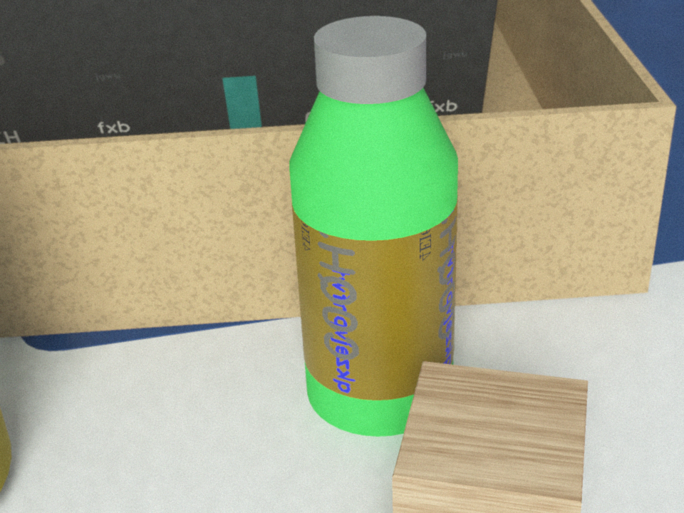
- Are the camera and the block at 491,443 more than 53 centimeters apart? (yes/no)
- No.
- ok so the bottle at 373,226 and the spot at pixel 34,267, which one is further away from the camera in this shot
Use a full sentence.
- Between the bottle at 373,226 and the spot at pixel 34,267, the more distant from the lens is the spot at pixel 34,267.
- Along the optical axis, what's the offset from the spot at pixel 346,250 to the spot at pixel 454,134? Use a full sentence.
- How much farther the spot at pixel 454,134 is than the spot at pixel 346,250 from the camera: 5.3 centimeters.
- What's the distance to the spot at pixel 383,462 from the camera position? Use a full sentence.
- The photo places the spot at pixel 383,462 at a depth of 30.7 centimeters.
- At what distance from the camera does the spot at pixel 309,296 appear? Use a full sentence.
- Looking through the camera, the spot at pixel 309,296 is about 30.0 centimeters away.
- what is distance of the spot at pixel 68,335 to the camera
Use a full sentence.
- From the viewpoint of this photo, the spot at pixel 68,335 is 36.7 centimeters away.
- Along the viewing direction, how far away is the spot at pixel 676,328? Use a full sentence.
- Seen from the camera, the spot at pixel 676,328 lies at a depth of 35.6 centimeters.
